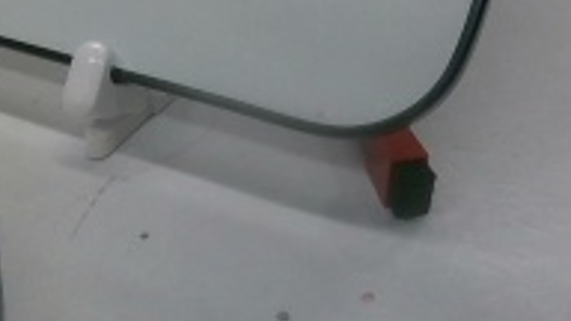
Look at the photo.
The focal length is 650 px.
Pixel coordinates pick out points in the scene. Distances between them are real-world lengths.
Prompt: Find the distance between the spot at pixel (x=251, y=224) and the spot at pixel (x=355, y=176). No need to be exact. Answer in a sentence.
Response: From the spot at pixel (x=251, y=224) to the spot at pixel (x=355, y=176) it is 4cm.

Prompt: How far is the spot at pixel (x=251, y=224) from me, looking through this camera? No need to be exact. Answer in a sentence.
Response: Relative to the camera, the spot at pixel (x=251, y=224) sits at a depth of 18cm.

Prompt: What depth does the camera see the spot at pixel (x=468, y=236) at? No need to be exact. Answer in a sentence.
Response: The spot at pixel (x=468, y=236) is at a depth of 18cm.

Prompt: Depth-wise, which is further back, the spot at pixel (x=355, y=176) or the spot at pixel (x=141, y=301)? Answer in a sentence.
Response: Checking the spot at pixel (x=355, y=176) against the spot at pixel (x=141, y=301), the farther from the camera turns out to be the spot at pixel (x=355, y=176).

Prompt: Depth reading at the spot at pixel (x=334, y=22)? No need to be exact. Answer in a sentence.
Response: The spot at pixel (x=334, y=22) appears at a camera distance of 17cm.

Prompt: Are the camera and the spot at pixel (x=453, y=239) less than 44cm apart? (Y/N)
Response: Y.

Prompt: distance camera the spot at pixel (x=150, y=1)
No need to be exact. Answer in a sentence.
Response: From the lens, the spot at pixel (x=150, y=1) is about 19cm away.

